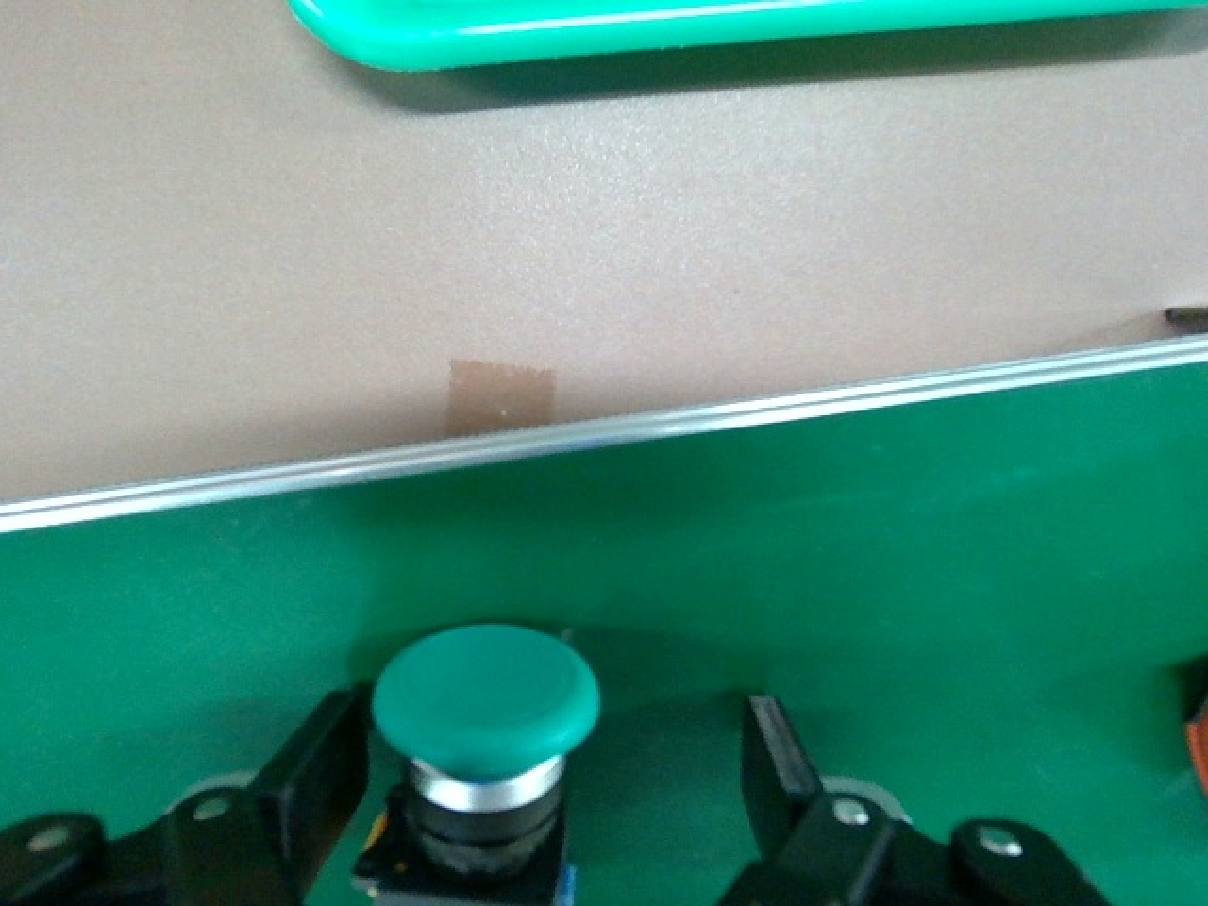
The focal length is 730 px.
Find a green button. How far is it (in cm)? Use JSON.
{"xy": [480, 703], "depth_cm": 12.4}
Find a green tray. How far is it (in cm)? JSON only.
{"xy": [412, 36], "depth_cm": 16.3}
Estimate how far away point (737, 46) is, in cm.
18.6
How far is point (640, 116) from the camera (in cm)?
19.0
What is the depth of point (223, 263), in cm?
19.6
